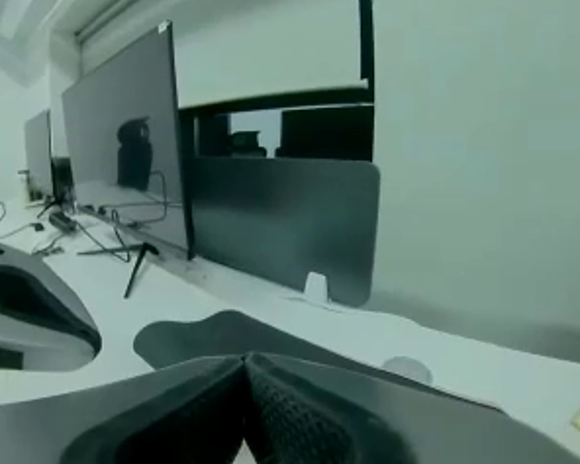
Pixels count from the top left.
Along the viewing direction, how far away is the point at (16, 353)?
In this image, the depth of the point at (16, 353) is roughly 0.124m.
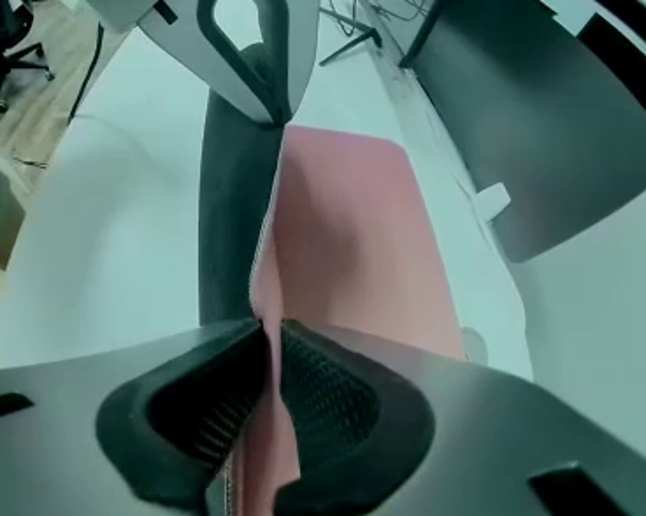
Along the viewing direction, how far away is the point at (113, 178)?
In this image, the depth of the point at (113, 178) is roughly 0.224m.
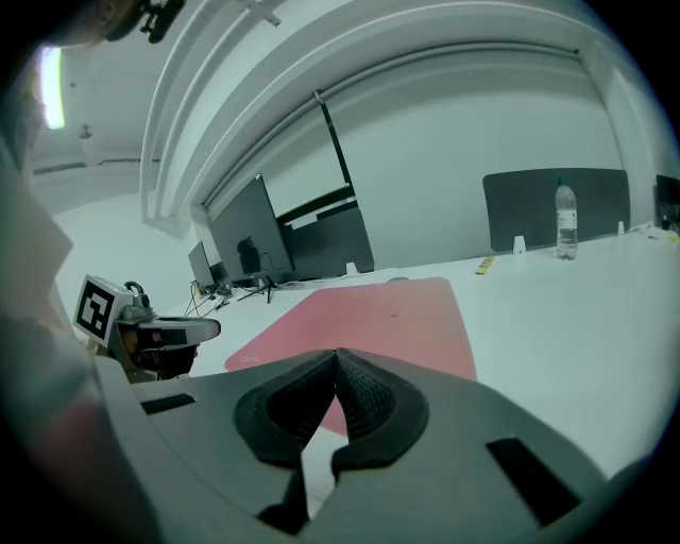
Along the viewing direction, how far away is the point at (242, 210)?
In this image, the depth of the point at (242, 210) is roughly 0.584m.
